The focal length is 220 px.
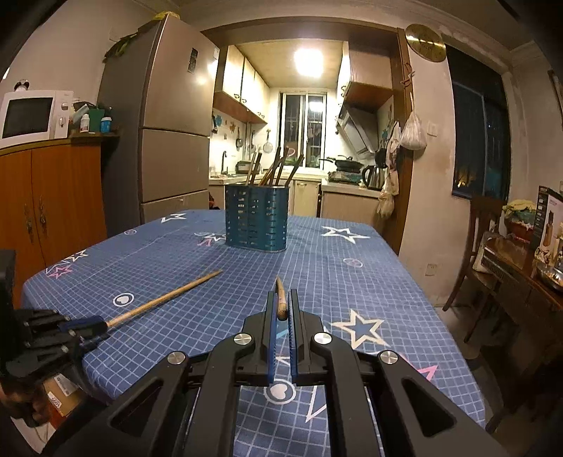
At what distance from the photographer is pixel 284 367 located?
0.18 meters

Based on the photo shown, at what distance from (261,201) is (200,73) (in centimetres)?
112.9

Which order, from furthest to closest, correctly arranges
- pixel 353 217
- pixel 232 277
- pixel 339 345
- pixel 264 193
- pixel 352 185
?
pixel 352 185, pixel 353 217, pixel 264 193, pixel 232 277, pixel 339 345

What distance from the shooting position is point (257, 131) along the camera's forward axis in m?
3.27

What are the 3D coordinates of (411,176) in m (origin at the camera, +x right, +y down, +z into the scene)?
(0.845, -0.404, 1.174)

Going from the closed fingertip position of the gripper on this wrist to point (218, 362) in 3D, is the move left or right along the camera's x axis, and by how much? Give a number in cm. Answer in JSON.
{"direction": "left", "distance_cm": 2.0}

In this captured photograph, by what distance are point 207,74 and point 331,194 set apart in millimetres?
1231

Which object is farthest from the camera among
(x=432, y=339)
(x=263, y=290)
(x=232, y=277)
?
(x=232, y=277)

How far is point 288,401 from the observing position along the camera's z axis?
144mm

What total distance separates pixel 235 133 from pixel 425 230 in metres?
2.84

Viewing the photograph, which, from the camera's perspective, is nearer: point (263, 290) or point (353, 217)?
point (263, 290)

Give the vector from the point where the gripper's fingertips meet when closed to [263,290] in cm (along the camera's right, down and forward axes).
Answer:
(-2.7, 4.1, 19.1)

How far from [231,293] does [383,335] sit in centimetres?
21.7

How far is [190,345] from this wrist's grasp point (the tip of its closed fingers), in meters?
0.14

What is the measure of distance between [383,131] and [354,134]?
0.59 m

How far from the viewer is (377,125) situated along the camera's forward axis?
1866mm

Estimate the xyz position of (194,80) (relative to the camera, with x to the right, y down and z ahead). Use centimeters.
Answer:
(-49.3, -91.1, 92.1)

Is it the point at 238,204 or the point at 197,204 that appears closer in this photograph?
the point at 238,204

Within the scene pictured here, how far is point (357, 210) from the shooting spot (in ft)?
5.21

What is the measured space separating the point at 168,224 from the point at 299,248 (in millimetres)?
453

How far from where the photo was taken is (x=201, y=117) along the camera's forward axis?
109.6 centimetres

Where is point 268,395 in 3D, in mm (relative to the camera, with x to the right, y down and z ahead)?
(-10, 133, 150)

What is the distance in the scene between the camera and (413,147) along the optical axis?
1076mm

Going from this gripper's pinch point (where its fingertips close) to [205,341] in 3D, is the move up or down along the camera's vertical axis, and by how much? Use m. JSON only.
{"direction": "down", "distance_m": 0.075}

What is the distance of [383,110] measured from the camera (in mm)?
1640

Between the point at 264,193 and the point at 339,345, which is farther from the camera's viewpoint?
the point at 264,193

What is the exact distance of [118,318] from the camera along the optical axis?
0.675 ft
